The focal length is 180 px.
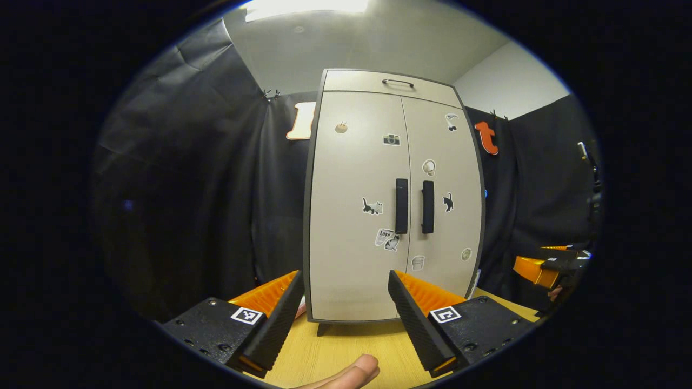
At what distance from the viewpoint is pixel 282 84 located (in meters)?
0.923

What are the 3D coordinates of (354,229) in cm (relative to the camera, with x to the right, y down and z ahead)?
(2.2, 8.7, 39.9)

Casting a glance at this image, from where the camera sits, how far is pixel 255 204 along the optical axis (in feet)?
2.665

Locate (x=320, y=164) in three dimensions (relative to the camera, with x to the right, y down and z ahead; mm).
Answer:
(-61, -90, 411)

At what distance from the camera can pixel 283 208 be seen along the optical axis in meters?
0.828

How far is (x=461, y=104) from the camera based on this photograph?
0.440 m

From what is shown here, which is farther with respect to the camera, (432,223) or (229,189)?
(229,189)

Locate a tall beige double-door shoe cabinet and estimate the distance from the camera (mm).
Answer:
(392,205), 404 mm

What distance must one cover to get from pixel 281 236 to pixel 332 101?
726 mm

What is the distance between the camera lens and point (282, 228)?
2.693 ft

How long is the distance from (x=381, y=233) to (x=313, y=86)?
3.689ft

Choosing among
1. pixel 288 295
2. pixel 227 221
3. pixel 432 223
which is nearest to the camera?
pixel 288 295

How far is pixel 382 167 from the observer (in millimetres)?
414

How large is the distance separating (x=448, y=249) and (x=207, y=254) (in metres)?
0.813

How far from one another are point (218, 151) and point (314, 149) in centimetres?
45.1

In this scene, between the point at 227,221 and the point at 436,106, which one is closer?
the point at 436,106

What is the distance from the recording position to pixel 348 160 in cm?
41.4

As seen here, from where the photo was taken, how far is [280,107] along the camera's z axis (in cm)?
87.8
